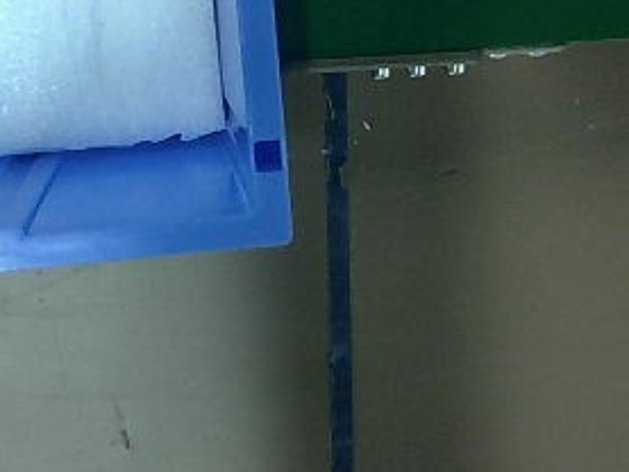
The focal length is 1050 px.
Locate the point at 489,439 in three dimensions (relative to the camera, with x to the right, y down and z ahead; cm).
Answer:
(8.1, 9.5, 52.8)

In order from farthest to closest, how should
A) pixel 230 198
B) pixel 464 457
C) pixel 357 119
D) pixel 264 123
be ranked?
pixel 464 457, pixel 357 119, pixel 230 198, pixel 264 123

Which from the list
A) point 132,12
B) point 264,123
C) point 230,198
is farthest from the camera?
point 132,12

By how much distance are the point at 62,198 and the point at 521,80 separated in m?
0.222

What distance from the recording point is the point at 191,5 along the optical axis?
420 mm

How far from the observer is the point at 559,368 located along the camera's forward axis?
1.718 ft

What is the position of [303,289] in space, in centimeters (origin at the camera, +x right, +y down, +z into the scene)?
(-0.6, 2.4, 49.6)

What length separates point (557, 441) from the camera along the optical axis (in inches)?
20.99

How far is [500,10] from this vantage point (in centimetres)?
40.2

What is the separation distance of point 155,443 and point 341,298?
0.112 metres

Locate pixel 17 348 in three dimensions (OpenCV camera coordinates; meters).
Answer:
(-0.138, 0.053, 0.484)

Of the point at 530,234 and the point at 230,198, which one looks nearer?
the point at 230,198

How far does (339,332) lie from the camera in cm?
50.4

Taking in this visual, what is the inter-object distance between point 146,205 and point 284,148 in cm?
5.8

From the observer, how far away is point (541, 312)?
0.515m

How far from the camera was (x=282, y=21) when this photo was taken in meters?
0.390

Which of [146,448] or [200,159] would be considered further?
[146,448]

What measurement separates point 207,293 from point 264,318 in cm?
2.9

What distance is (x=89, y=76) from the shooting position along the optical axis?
0.422 meters

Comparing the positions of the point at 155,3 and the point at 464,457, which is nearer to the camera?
the point at 155,3

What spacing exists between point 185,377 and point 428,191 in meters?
0.142

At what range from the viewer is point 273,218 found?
339mm

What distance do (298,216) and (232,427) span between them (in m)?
0.107
